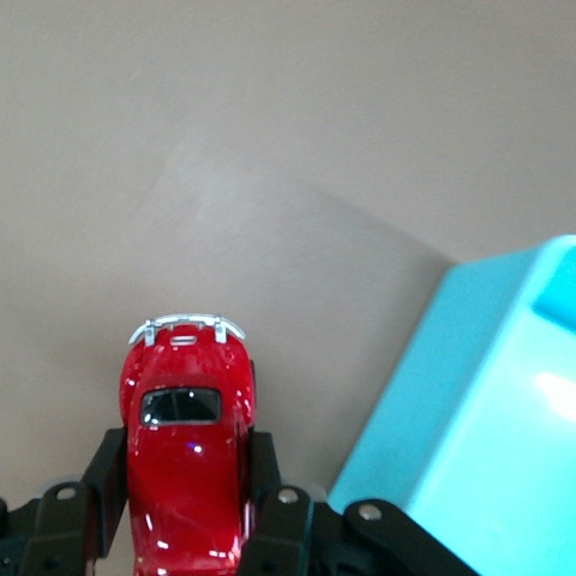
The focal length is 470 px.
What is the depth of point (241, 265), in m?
0.303
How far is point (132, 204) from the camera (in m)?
0.301
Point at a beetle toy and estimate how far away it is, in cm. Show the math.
Pixel: (189, 451)
Edge pixels: (126, 445), (247, 445)
Size in the image = 247 − 126 = 121 px
Real size ≈ 3.6 cm
Distance = focal length × real size / size in the image = 470 × 3.6 / 121 = 14.0 cm
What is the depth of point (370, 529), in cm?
10.2
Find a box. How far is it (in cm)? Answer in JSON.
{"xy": [508, 407], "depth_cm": 31.0}
